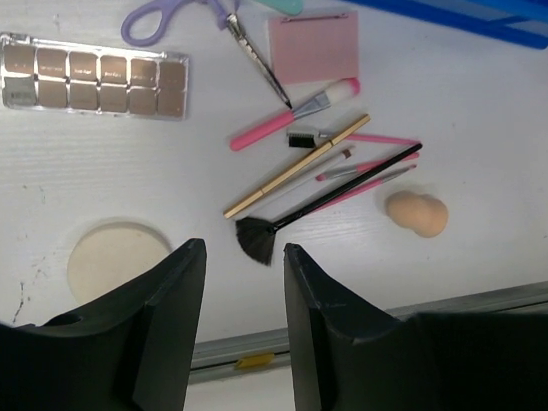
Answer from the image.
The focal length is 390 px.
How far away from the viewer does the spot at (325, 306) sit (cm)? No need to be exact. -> It's roughly 8 centimeters from the lens.
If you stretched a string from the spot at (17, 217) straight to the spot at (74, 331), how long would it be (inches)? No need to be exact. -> 12 inches
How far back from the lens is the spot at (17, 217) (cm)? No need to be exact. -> It's roughly 30 centimeters from the lens.
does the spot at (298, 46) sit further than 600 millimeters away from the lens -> No.
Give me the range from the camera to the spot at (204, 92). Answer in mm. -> Approximately 313 millimeters.
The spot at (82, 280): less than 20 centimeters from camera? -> No.
